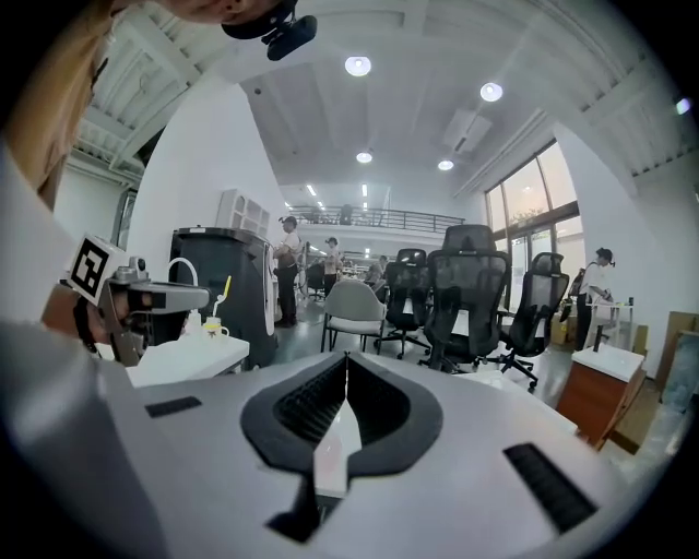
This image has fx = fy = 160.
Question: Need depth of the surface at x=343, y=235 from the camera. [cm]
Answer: 591.8 cm from the camera.

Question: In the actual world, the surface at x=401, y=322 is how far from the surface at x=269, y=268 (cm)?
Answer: Close to 133.6 cm.

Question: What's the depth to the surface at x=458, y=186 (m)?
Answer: Close to 5.054 m.

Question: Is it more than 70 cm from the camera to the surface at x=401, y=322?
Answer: yes

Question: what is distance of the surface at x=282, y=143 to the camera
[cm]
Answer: Depth: 457.8 cm.

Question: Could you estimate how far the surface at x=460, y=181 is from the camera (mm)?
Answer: Around 4859 mm.

